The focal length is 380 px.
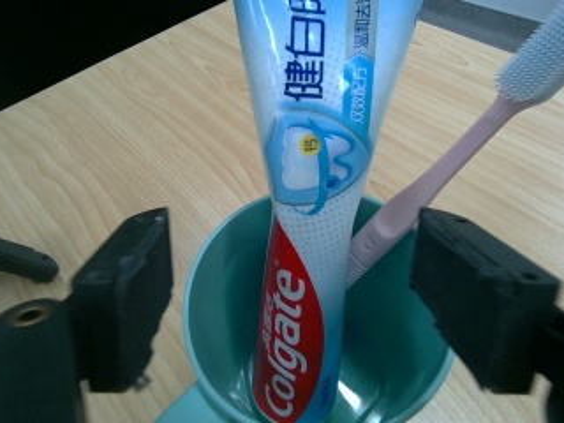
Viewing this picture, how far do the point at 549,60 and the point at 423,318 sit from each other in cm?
8.6

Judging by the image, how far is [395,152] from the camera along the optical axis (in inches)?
11.72

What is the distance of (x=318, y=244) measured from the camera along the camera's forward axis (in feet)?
0.36

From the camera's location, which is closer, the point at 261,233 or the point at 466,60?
the point at 261,233

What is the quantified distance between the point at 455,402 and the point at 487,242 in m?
0.15

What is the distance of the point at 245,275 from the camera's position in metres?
0.16

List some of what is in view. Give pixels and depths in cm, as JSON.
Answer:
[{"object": "toothpaste tube", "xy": [311, 177], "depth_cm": 10.4}]

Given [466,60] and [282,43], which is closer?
[282,43]

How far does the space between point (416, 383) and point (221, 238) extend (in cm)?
8.2

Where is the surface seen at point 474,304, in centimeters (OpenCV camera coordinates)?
(3.6, 1.7, 7.3)

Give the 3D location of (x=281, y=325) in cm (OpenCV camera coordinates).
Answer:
(0.0, 3.8, 12.7)

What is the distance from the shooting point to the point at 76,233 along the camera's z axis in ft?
0.89

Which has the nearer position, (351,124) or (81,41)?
(351,124)

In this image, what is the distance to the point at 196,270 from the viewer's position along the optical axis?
0.13 m

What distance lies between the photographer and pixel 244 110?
34.2cm

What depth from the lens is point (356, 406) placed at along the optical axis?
0.19 meters

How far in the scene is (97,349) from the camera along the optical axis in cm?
6.6
